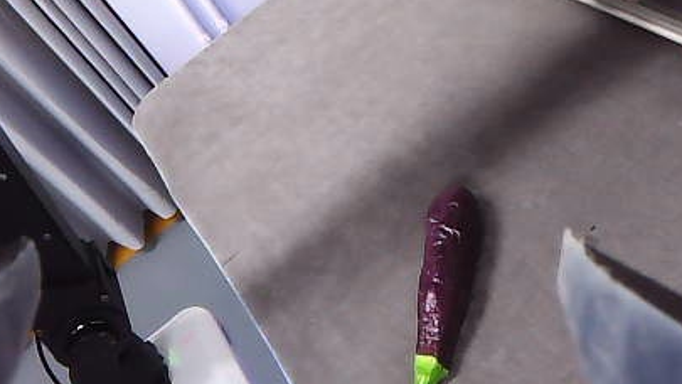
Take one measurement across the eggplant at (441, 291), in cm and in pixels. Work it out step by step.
Physical size: about 4.2 cm
Edge pixels: (417, 289), (473, 295)
Apparent size = sqrt((473 - 417)^2 + (295 - 289)^2) = 56 px
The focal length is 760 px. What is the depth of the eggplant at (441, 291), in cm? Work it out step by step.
Depth = focal length * physical size / apparent size = 760 * 4.2 / 56 = 57.0 cm
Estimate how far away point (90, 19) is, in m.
1.528
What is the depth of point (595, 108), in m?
0.645
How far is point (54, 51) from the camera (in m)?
1.537
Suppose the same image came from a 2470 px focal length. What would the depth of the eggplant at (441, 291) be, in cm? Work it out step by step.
Depth = focal length * physical size / apparent size = 2470 * 4.2 / 56 = 185.2 cm
